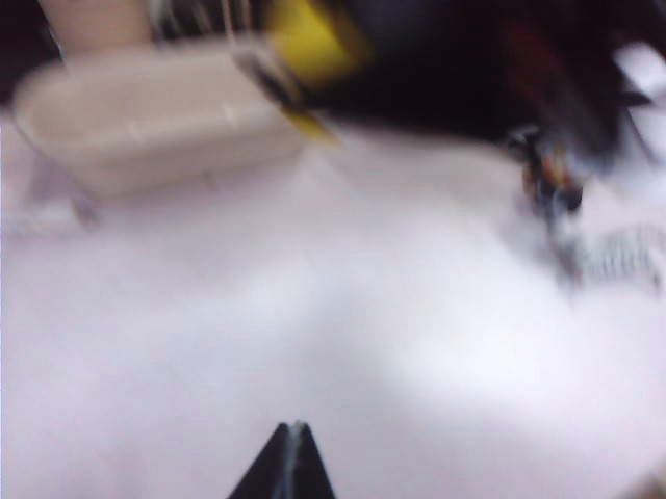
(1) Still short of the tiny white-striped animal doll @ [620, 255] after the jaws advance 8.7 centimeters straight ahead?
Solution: Yes
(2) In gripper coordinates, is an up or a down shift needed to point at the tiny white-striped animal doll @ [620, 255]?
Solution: Down
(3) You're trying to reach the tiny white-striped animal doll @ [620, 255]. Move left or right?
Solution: Right
